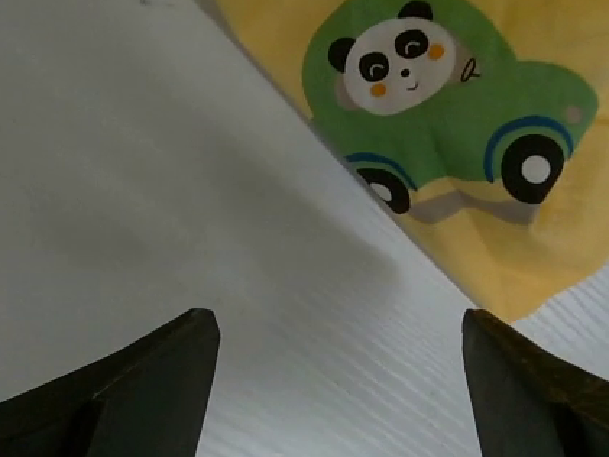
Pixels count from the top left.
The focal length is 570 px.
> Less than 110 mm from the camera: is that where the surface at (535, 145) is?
no
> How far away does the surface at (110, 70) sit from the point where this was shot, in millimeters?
Its depth is about 159 mm.
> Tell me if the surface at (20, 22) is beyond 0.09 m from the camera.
yes
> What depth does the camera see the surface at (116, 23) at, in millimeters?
157 mm, roughly.
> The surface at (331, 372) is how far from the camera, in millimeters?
179 mm.
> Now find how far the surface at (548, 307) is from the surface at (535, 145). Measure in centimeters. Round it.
Around 6 cm.
